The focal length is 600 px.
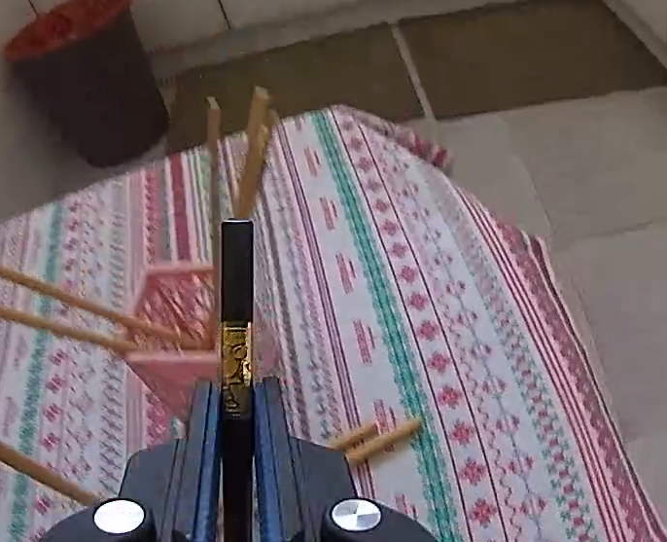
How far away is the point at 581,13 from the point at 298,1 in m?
0.62

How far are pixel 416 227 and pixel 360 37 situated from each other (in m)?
0.87

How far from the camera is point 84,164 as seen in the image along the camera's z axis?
3.790 feet

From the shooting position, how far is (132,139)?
110.4 cm

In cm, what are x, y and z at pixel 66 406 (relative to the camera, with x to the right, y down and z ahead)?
(-21.9, 11.5, 45.4)

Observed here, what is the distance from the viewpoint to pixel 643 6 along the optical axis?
3.038ft

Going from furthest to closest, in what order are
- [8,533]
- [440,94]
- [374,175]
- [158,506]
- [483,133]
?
[440,94]
[483,133]
[374,175]
[8,533]
[158,506]

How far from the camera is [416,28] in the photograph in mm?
1228

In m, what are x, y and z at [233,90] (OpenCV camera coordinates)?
(-0.203, -0.379, 1.208)

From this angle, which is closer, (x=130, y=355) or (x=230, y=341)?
(x=230, y=341)

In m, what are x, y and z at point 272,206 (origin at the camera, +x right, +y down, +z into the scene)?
(-0.056, -0.060, 0.554)

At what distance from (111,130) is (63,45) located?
0.21 m

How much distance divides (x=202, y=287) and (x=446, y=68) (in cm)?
87.8

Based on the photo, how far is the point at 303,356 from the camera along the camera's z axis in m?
0.45

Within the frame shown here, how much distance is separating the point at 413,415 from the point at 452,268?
0.13 m

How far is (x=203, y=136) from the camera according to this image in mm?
1124

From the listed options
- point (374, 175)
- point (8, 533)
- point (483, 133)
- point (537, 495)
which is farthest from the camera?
point (483, 133)

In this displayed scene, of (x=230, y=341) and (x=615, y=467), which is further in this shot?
(x=615, y=467)

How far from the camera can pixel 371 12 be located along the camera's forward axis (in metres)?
1.23

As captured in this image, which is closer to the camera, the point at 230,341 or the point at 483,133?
the point at 230,341

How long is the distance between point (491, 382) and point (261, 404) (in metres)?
0.32

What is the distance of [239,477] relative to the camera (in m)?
0.12

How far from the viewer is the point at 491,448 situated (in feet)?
1.22
